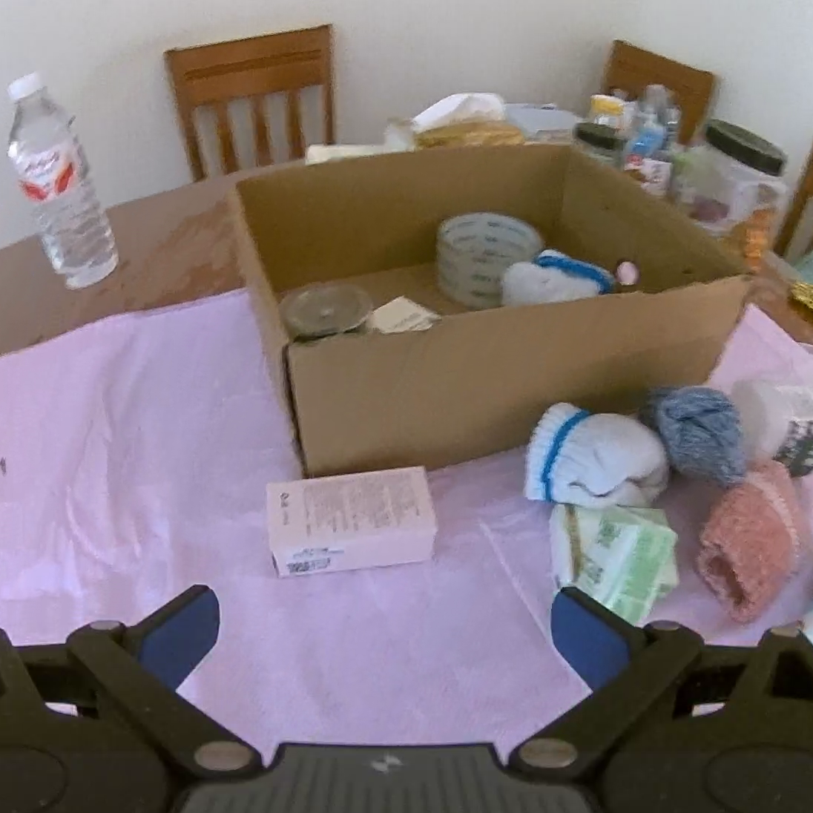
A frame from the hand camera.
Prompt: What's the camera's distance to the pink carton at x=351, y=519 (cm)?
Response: Roughly 25.0 cm

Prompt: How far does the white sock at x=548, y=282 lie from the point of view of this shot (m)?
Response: Roughly 0.352 m

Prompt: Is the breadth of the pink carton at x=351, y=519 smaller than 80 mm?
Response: Yep

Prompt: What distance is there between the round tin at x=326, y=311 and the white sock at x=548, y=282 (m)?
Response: Roughly 0.164 m

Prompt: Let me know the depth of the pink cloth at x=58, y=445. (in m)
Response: Roughly 0.314 m

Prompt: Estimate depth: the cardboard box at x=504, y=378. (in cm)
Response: Roughly 25.7 cm

